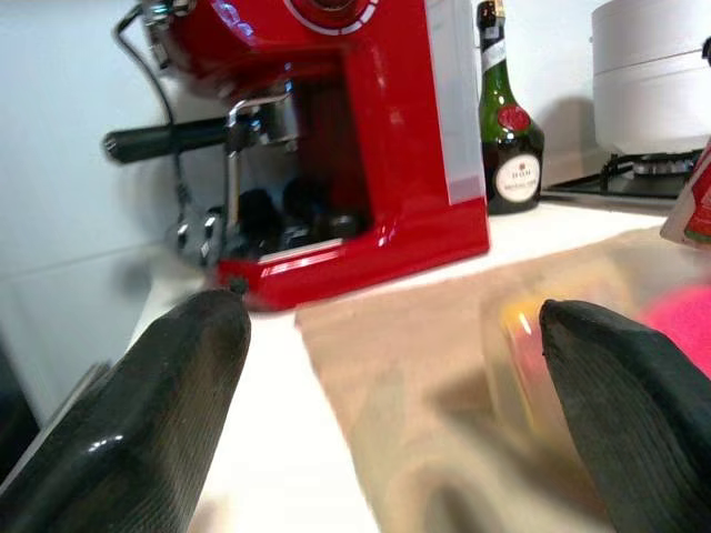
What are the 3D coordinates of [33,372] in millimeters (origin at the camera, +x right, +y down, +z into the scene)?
(-362, 117, 497)

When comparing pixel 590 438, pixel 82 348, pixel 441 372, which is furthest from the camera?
pixel 82 348

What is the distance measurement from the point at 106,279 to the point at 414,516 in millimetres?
479

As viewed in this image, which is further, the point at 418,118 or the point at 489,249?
the point at 489,249

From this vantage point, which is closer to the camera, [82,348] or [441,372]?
[441,372]

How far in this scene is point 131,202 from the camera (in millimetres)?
498

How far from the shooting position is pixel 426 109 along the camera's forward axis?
358 millimetres

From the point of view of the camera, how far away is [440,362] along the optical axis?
0.762ft

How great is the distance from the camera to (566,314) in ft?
0.295

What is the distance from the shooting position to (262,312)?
365 mm

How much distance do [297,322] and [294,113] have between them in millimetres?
185

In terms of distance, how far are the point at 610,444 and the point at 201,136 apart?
389mm

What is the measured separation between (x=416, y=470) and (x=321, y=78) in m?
0.306

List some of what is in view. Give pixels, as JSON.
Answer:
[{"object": "red espresso machine", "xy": [332, 132]}, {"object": "dark green glass bottle", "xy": [510, 123]}]

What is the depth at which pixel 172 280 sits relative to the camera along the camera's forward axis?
499mm

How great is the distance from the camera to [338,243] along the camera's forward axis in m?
0.367

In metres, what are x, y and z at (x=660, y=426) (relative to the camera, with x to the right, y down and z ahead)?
(0.041, 0.022, 0.061)

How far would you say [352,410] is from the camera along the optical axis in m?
0.207
